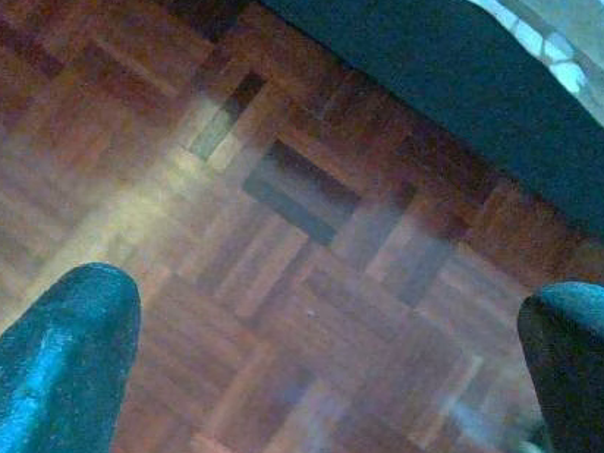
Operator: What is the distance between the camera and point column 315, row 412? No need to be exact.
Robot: Roughly 66 centimeters.
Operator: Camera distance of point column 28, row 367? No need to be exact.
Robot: It's about 6 centimeters away.
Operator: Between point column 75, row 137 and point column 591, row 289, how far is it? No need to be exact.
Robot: About 69 centimeters.
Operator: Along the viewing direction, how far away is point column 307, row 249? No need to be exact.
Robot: Close to 70 centimeters.
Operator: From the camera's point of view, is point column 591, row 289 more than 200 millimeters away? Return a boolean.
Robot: False
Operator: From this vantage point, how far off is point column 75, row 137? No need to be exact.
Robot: Its depth is about 70 centimeters.
